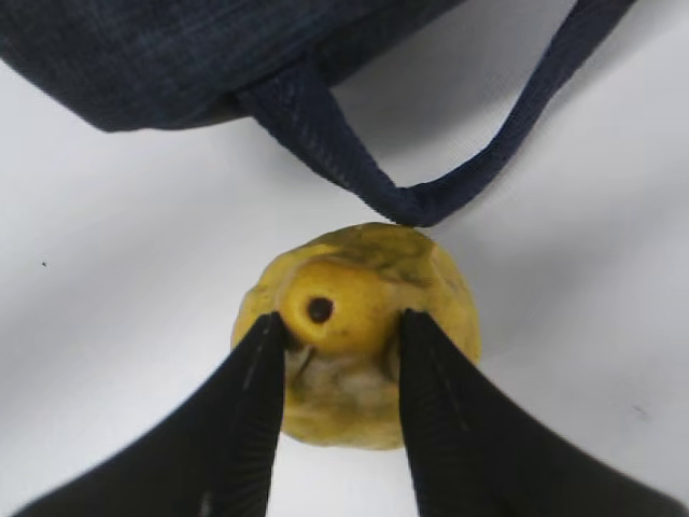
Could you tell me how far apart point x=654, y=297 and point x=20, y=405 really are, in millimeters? 285 millimeters.
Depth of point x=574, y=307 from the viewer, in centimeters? 23.8 centimeters.
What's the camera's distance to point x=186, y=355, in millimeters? 239 millimeters.
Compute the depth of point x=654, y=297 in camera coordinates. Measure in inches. 9.4 inches.
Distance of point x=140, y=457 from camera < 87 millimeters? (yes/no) Yes.
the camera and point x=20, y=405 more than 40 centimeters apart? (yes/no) No.
